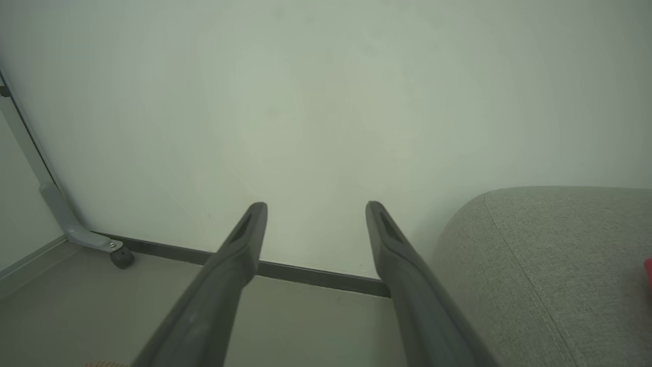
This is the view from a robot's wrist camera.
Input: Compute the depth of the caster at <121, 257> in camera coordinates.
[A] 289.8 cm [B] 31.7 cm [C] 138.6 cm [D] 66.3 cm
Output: [D]
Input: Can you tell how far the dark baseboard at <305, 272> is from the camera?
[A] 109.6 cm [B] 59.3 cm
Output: [B]
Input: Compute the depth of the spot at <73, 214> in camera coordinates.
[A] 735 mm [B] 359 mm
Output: [A]
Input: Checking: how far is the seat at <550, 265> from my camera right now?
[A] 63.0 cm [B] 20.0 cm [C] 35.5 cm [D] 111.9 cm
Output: [B]
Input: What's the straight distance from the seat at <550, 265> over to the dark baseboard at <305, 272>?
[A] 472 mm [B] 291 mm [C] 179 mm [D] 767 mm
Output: [A]
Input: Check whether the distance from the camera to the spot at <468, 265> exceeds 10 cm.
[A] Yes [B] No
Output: [A]
